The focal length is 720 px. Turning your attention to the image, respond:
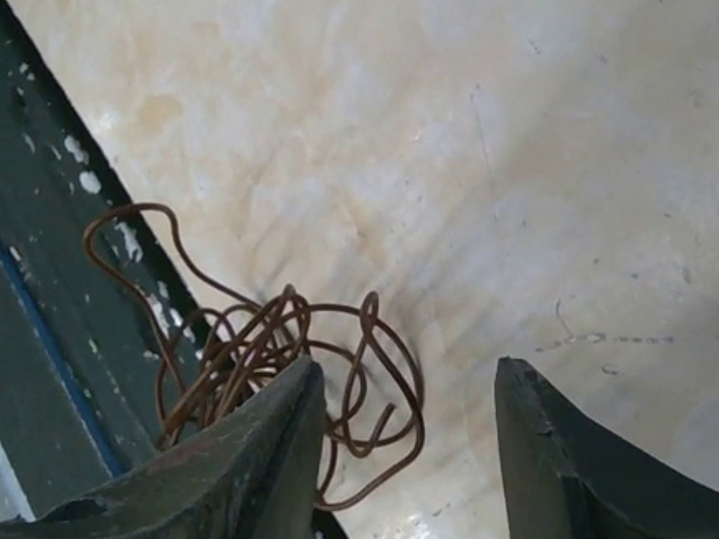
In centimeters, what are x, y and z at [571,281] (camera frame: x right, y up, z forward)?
(4.9, -0.3, 16.1)

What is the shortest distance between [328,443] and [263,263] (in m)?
0.057

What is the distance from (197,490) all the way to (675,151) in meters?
0.117

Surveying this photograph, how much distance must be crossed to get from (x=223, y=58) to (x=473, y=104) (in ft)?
0.302

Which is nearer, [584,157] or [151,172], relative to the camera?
[584,157]

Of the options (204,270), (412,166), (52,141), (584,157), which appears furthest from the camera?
(52,141)

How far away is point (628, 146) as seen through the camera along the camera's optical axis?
0.152 metres

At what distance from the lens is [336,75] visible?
7.92 inches

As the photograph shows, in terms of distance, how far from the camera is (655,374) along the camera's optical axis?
0.491 ft

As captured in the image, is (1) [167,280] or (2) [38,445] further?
(2) [38,445]

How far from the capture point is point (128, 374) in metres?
0.260

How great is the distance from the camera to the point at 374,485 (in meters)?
0.196

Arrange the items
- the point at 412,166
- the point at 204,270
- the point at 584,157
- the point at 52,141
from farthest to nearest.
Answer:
the point at 52,141, the point at 204,270, the point at 412,166, the point at 584,157

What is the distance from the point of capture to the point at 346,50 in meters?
0.199

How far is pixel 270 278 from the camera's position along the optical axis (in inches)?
8.64

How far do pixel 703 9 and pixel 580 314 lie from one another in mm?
70

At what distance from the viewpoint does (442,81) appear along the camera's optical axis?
180 millimetres

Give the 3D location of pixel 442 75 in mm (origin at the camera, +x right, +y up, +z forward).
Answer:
(21, 49, 180)

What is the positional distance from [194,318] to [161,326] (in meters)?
0.018

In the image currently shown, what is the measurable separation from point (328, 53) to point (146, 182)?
0.088 meters

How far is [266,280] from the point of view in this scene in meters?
0.221

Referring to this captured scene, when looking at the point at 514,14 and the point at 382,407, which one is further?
the point at 382,407

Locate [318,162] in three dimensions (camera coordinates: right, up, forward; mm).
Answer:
(-11, 30, 206)
